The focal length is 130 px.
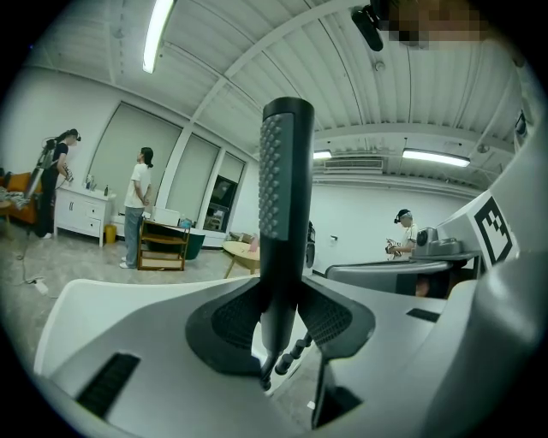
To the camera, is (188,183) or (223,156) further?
(223,156)

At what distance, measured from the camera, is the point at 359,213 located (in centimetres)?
285.7

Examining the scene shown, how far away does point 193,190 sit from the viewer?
2639 millimetres

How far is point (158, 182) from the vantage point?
6.578ft

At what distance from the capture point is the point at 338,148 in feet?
7.65

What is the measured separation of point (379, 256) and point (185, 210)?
4.50m

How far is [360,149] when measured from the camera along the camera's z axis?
6.946 feet

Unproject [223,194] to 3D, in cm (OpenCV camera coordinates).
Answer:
(-140.7, -61.1, 324.0)

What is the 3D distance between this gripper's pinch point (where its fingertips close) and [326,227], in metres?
3.45

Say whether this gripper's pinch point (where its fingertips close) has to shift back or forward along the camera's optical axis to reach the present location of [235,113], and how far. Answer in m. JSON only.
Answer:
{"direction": "forward", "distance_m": 1.876}

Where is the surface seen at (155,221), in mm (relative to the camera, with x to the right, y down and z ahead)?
(-1586, 45, 1333)

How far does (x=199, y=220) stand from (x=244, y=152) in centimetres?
216.1

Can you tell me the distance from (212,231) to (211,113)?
2.68 m

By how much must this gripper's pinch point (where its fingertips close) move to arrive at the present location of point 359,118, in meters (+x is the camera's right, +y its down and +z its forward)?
(1.237, -1.553, 1.355)

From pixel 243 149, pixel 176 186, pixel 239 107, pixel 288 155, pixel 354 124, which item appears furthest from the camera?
pixel 243 149

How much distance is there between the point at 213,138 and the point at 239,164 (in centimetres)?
101.3

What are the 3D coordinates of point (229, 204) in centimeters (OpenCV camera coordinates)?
(-129.1, -35.7, 346.2)

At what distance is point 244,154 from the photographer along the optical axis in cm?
335.2

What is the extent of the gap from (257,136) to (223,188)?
5.125 feet

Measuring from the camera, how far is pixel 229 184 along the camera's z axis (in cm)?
334.9

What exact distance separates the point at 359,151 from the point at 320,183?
1.50 m

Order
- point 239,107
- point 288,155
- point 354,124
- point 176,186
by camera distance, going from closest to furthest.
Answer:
point 288,155 → point 354,124 → point 239,107 → point 176,186

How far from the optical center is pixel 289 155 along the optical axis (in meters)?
0.06

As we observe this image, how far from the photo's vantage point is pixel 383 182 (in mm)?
2246

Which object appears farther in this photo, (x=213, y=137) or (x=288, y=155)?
(x=213, y=137)

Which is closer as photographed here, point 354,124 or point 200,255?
point 354,124

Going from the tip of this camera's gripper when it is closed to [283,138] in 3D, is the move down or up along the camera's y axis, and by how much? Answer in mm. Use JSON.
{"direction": "up", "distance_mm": 94}
